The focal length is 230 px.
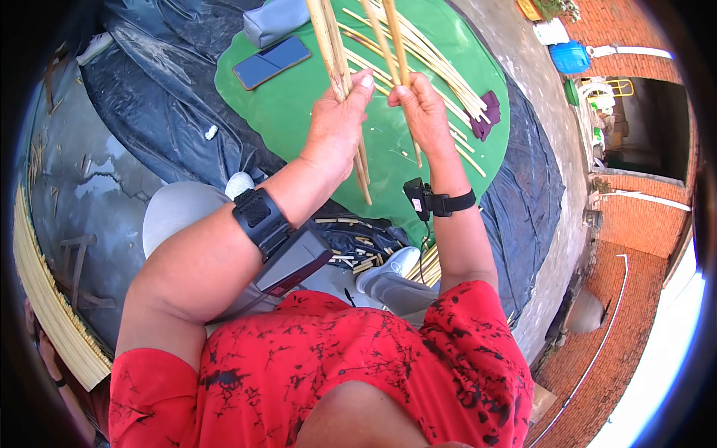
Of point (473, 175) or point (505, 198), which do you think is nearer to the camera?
point (473, 175)

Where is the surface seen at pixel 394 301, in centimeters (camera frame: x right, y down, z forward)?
(9.8, 23.1, 62.5)

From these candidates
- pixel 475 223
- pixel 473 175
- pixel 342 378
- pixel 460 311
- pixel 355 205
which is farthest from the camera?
pixel 473 175

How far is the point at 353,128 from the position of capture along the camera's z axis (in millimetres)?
201

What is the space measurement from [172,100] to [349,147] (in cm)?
65.8

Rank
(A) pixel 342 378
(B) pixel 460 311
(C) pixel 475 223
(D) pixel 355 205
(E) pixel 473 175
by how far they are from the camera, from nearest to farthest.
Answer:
(A) pixel 342 378 < (B) pixel 460 311 < (C) pixel 475 223 < (D) pixel 355 205 < (E) pixel 473 175

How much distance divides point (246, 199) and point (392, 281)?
22.28 inches

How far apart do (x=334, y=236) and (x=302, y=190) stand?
20.86 inches

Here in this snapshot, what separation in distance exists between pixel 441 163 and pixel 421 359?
0.789ft

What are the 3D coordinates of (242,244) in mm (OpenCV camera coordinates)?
(-97, 19, 171)

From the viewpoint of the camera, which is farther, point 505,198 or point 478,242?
point 505,198

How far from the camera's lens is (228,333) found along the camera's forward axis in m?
0.174

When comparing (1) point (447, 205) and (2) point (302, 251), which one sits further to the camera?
(1) point (447, 205)

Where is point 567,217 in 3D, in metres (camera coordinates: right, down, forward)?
(2.422, -0.043, 1.854)

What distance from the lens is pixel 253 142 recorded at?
22.02 inches

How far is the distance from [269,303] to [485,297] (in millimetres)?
338

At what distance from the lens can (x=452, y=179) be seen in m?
0.292

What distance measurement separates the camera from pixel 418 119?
26.5cm

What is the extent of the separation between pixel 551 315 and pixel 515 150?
305.9 centimetres

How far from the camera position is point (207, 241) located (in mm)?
157

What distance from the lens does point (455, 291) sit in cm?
29.8

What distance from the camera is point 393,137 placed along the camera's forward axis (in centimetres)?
51.5

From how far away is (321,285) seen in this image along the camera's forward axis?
754 mm
